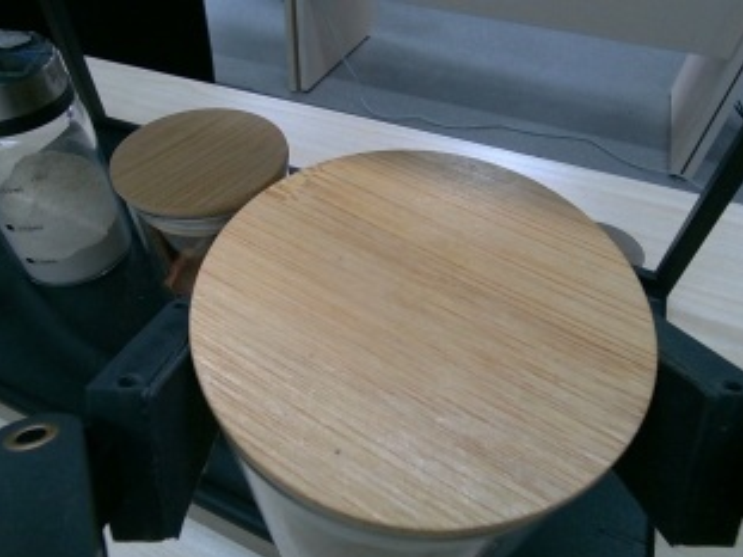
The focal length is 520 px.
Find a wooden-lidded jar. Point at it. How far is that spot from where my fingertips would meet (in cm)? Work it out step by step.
Where the fingertips would meet: at (391, 317), depth ≈ 11.2 cm
Wooden-lidded jar: at (424, 333), depth ≈ 6.4 cm
Ahead = object depth − fingertip depth = 6.4 − 11.2 = -4.8 cm
Right of the fingertips ≈ 0.0 cm
Down from the fingertips ≈ -0.1 cm
Straight-line distance = √(ahead² + right² + down²) = √((-4.8)² + 0.0² + (-0.1)²) = 4.8 cm
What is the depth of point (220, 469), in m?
0.20
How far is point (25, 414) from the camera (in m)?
0.22
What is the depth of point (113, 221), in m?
0.27
